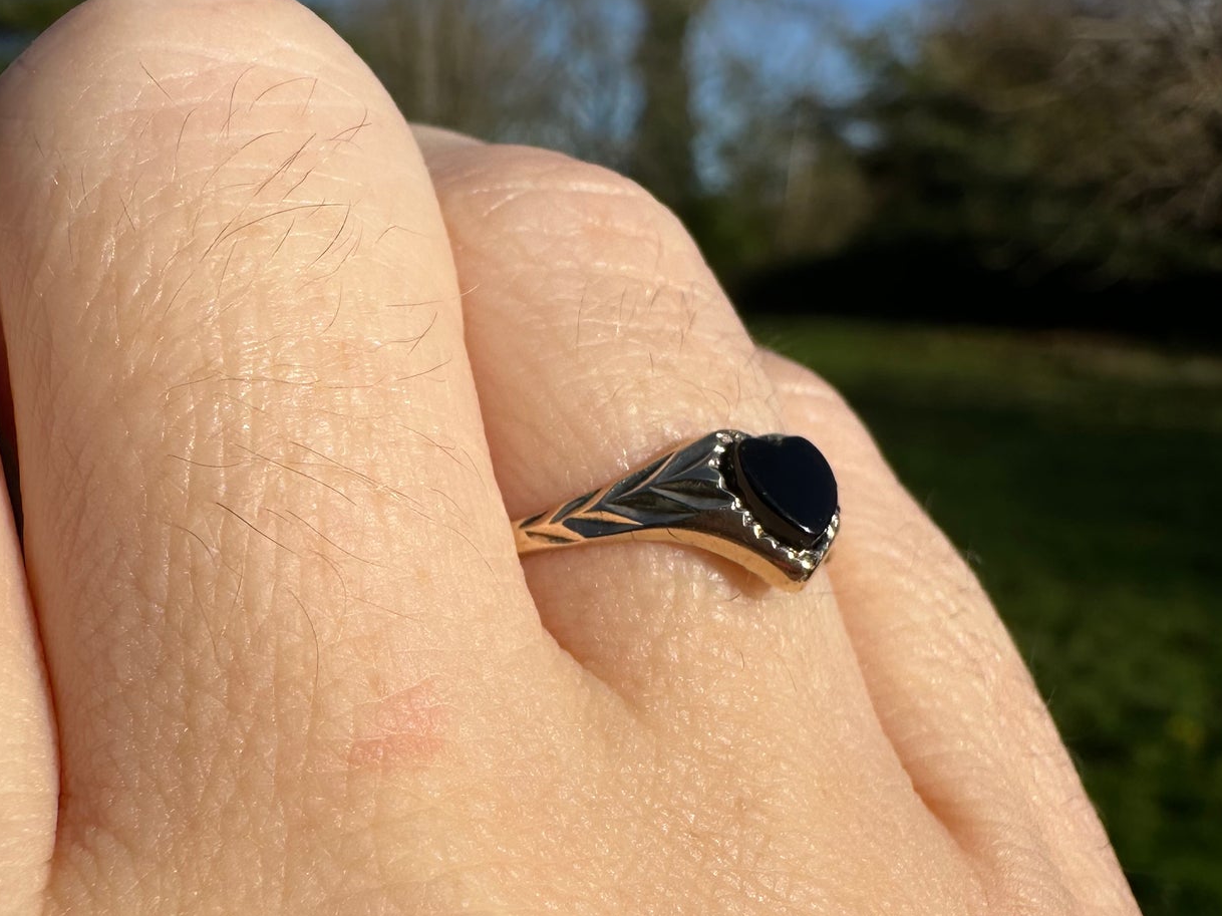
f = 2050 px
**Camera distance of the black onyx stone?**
4.0 in

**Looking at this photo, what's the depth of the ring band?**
3.9 in

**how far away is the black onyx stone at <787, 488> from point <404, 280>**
0.8 in

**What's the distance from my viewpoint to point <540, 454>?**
4.0 in

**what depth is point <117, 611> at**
3.5 in

